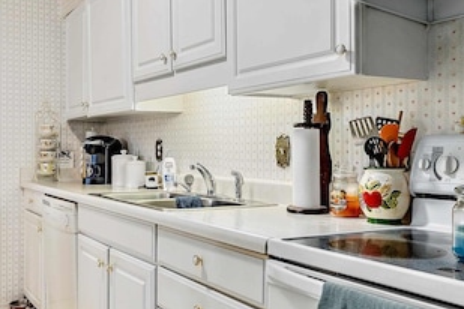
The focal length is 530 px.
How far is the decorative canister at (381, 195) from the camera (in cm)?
153.0
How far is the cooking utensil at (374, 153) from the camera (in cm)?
162.0
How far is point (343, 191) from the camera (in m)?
1.712
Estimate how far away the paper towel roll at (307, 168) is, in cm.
179.7
